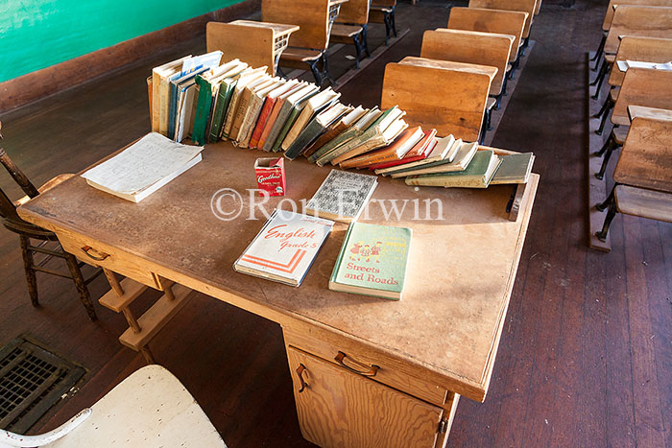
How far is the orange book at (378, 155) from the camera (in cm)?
135.2
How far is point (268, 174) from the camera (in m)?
1.310
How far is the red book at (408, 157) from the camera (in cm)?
134.0
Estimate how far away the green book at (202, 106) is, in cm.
155.5
